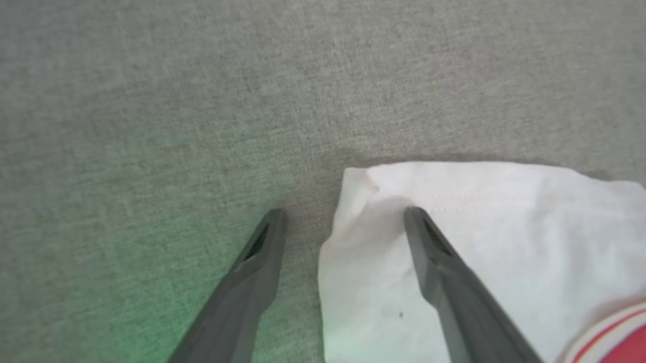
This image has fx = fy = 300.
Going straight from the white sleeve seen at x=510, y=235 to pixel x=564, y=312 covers 0.047 meters.
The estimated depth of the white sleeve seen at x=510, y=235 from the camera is 0.128 meters.
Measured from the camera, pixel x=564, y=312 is 0.131 meters away.
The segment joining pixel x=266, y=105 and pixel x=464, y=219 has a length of 0.095 meters.
